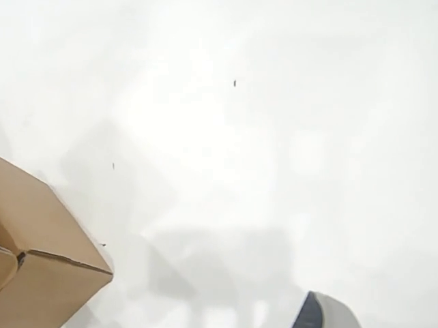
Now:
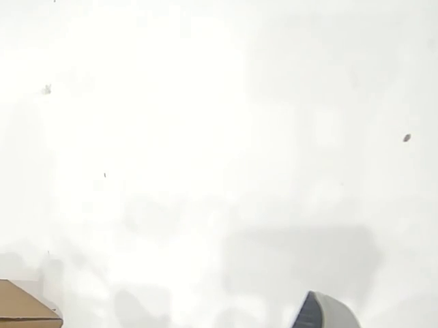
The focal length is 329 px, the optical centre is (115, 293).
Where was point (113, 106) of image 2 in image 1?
[272, 1]
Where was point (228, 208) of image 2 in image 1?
[408, 183]
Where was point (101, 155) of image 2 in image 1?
[237, 60]
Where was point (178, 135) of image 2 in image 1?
[362, 69]
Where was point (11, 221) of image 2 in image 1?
[64, 113]
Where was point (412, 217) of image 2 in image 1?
out of view
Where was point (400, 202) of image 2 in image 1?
out of view
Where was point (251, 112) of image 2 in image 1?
out of view
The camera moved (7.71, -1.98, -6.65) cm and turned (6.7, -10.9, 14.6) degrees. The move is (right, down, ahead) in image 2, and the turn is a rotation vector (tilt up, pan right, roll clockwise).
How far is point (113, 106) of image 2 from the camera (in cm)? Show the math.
Same point in image 1: (272, 1)
Lens distortion: too large to triangulate
Depth by eye ≈ 23.9 cm
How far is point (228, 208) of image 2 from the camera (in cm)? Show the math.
Same point in image 1: (408, 183)
Lens distortion: too large to triangulate
Depth by eye ≈ 19.3 cm
